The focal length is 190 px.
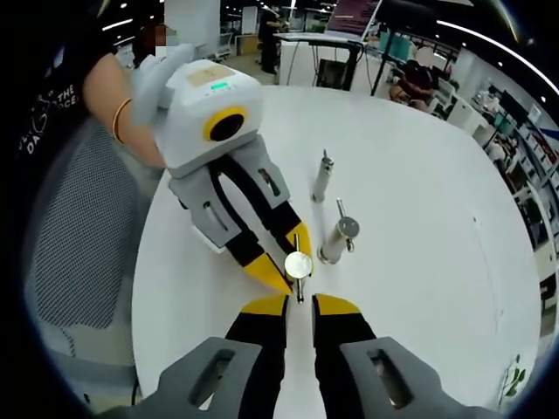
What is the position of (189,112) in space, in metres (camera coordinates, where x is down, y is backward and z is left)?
(-0.048, -0.069, 0.048)

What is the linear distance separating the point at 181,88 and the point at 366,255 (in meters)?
0.226

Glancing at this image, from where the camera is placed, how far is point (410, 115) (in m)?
0.451

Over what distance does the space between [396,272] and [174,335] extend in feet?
0.858

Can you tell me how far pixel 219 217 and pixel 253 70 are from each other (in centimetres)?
368.6

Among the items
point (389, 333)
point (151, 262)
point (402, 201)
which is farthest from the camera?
point (402, 201)

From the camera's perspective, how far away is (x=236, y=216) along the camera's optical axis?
0.135 meters

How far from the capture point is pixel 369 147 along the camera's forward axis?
31.1cm

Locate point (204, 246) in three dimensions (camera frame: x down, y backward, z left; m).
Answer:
(0.037, -0.192, 0.097)

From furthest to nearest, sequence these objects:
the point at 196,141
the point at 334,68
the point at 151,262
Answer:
the point at 334,68
the point at 151,262
the point at 196,141

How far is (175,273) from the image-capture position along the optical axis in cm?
17.0

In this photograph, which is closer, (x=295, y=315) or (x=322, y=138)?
(x=295, y=315)

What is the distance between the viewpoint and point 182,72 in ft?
0.232

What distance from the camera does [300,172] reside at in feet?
0.855

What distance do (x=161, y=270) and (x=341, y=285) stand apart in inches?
8.06

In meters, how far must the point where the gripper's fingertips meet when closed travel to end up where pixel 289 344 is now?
0.066

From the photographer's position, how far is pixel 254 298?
0.550 ft

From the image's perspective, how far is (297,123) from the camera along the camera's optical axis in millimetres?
333

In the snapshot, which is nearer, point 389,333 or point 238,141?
point 238,141

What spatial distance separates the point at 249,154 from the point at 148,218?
184 millimetres

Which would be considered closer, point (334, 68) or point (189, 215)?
point (189, 215)

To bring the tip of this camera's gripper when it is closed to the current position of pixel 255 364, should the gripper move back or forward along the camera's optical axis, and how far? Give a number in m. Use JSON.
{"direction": "back", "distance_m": 0.077}

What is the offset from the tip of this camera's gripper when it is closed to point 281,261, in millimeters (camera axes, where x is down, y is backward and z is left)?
(-11, -65, 14)

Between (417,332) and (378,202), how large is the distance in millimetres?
186

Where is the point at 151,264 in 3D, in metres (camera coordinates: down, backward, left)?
(0.062, -0.170, 0.168)

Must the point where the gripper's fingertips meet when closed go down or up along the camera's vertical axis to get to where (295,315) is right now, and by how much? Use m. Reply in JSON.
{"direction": "down", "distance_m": 0.038}

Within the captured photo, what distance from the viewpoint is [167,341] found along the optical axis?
0.128 meters
